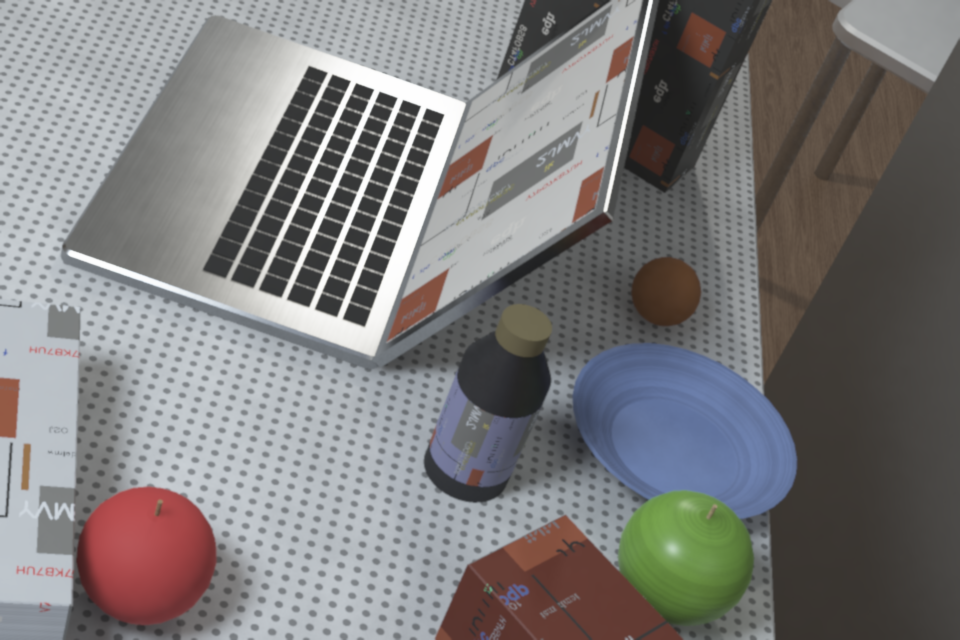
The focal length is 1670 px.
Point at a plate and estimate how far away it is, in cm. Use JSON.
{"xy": [683, 427], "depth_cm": 111.2}
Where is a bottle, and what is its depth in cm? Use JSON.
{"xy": [491, 408], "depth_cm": 96.0}
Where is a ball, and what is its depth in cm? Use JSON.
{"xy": [666, 291], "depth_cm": 115.6}
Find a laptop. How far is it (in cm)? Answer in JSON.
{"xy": [362, 184], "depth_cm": 119.2}
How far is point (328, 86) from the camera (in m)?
1.268
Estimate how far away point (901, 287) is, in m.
1.954
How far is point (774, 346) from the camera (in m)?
2.498
